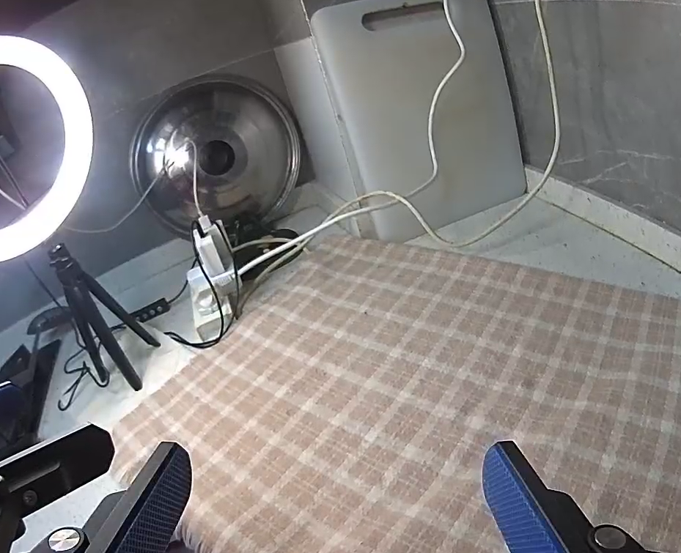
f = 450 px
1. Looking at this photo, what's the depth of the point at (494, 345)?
43.0 centimetres
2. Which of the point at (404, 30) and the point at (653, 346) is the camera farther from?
the point at (404, 30)
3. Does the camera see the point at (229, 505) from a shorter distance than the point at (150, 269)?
yes
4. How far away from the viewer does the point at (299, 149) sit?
80.6 centimetres
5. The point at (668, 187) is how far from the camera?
43.8 centimetres
